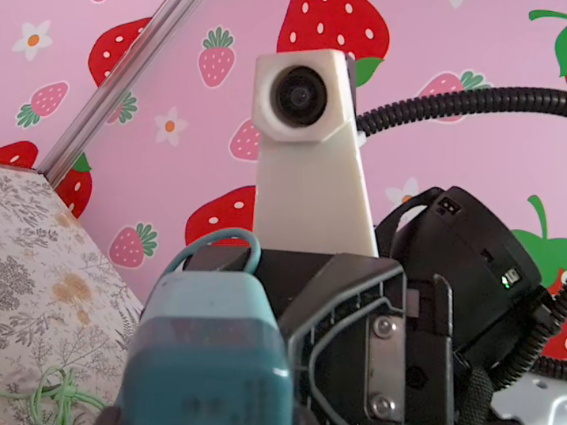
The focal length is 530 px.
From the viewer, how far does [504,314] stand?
0.264 m

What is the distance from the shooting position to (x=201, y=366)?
8.7 centimetres

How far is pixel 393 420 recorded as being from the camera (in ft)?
0.575

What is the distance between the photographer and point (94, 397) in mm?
539

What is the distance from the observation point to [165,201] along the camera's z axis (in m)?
0.869

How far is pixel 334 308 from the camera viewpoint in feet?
0.512

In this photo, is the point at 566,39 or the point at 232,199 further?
the point at 232,199

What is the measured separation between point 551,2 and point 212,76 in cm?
49.0

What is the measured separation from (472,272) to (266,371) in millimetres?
192

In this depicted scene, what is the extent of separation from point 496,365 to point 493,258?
0.179 ft

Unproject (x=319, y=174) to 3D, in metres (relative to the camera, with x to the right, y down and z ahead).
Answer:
(0.012, -0.015, 0.207)

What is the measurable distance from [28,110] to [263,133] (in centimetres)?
69.6

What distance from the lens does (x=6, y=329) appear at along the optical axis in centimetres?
53.1

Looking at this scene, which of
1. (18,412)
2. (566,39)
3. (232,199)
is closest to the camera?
(18,412)

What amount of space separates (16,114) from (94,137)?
0.544 ft

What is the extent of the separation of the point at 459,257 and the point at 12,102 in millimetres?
697

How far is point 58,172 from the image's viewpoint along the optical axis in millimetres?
899

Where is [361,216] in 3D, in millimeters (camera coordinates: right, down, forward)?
(27, 0, 205)

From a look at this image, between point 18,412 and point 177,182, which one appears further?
point 177,182

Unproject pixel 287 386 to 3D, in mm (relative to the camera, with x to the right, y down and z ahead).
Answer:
(0, 25, 90)

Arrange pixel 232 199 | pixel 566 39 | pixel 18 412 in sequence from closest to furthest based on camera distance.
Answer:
pixel 18 412, pixel 566 39, pixel 232 199

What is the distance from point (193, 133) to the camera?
860 mm
